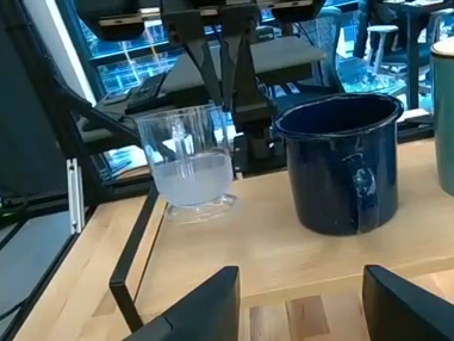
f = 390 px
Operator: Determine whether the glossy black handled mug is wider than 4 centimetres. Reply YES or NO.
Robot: YES
